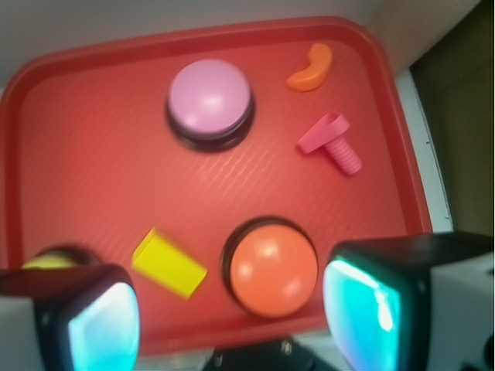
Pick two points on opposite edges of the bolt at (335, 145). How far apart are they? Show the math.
True size ≈ 6.2 cm
Edge pixels: (314, 124), (359, 169)
Size in the image = √((359 − 314)² + (169 − 124)²) = 64 px
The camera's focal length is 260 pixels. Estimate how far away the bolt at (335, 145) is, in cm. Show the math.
Depth = focal length × true size ÷ size in the image = 260 × 6.2 ÷ 64 = 25.2 cm
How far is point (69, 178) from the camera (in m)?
0.241
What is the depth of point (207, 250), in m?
0.238
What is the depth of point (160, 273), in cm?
22.1
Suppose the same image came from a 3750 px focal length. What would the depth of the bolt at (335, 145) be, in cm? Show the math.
Depth = focal length × true size ÷ size in the image = 3750 × 6.2 ÷ 64 = 363.3 cm
